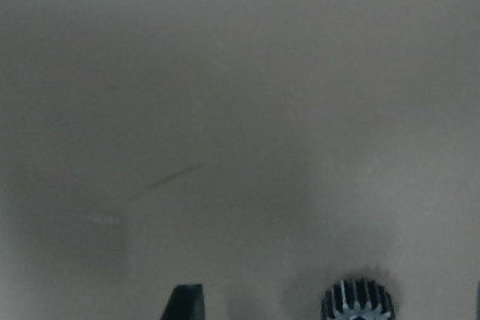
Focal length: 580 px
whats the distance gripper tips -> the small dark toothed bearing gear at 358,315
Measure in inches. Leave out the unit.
0.4
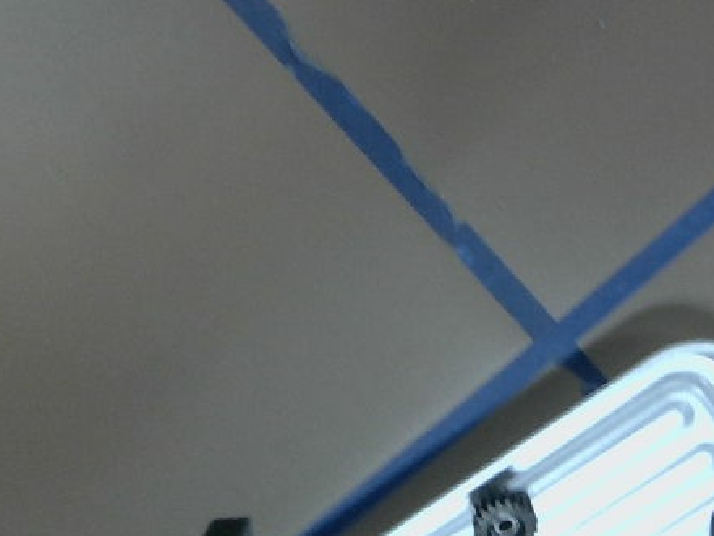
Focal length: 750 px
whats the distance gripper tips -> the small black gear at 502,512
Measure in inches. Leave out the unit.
3.7
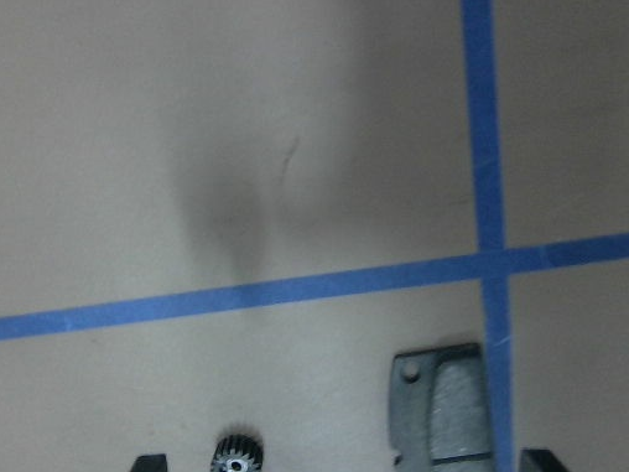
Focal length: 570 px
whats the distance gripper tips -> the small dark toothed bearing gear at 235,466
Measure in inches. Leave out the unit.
3.8
